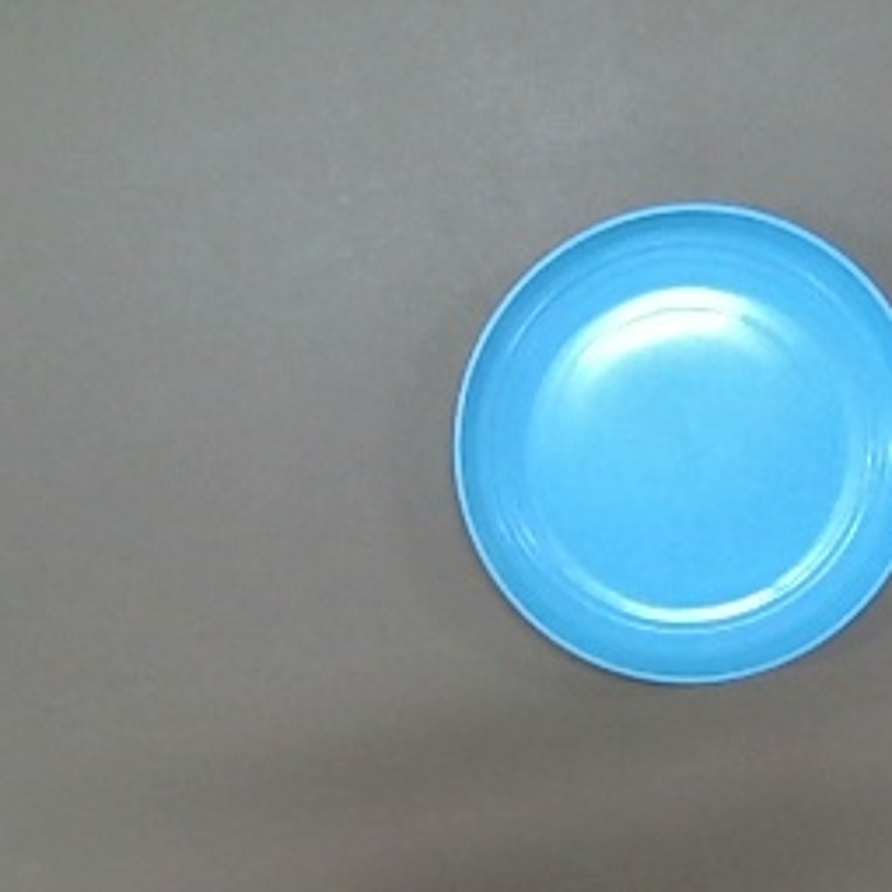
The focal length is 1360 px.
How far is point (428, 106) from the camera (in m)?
0.561
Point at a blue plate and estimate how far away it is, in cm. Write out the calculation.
Location: (694, 439)
Opposite edges: (692, 204), (692, 683)
Size in pixels = 683 - 204 = 479 px
Actual size ≈ 19.9 cm
Distance from the camera = focal length × actual size / size in pixels = 1360 × 19.9 / 479 = 56.5 cm
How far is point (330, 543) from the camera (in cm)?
59.2
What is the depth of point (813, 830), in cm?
61.9
